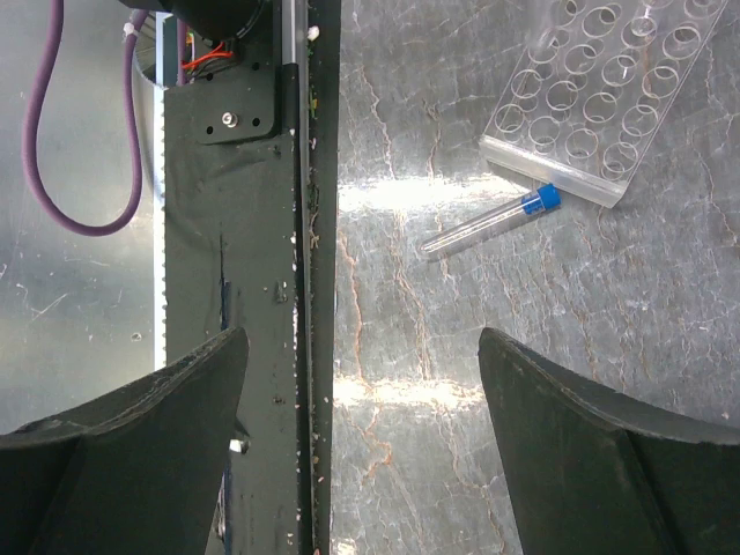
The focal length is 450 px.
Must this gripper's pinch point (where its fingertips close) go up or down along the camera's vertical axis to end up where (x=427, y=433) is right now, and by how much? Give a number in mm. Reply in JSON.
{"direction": "down", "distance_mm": 75}

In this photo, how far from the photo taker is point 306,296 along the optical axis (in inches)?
12.46

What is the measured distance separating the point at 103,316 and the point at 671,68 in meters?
0.425

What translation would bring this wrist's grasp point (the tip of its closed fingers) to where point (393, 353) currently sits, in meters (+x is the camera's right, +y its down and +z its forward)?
(0.018, 0.027, 0.139)

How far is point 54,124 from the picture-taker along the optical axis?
1.308ft

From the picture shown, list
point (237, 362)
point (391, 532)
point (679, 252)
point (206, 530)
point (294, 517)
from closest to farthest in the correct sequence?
point (206, 530) → point (237, 362) → point (679, 252) → point (391, 532) → point (294, 517)

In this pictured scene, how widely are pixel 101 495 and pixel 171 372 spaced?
1.54 inches

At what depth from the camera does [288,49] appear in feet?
1.042

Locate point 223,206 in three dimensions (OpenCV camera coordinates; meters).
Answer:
(-0.106, -0.053, 0.332)

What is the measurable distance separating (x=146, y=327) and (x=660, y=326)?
1.156 ft

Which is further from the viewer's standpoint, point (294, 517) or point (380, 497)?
point (294, 517)

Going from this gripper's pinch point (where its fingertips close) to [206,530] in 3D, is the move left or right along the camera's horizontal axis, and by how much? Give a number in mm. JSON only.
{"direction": "left", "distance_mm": 38}

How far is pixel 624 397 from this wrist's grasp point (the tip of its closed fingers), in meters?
0.080

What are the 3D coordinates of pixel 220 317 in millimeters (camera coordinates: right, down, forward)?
(-108, 29, 332)

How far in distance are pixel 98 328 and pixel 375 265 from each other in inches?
9.83

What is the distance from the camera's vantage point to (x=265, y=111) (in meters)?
0.313

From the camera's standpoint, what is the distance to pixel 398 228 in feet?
0.947

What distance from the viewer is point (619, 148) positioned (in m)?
0.215

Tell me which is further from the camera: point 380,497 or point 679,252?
point 380,497

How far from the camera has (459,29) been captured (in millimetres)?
276

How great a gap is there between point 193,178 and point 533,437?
315 mm

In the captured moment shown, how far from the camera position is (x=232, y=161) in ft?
1.083

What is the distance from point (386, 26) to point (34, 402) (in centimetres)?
43.2

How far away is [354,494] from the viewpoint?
0.296 m

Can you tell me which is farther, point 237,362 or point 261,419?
point 261,419

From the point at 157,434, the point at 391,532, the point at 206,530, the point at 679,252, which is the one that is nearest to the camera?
the point at 157,434

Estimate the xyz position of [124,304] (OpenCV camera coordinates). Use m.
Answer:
(-0.198, 0.021, 0.366)
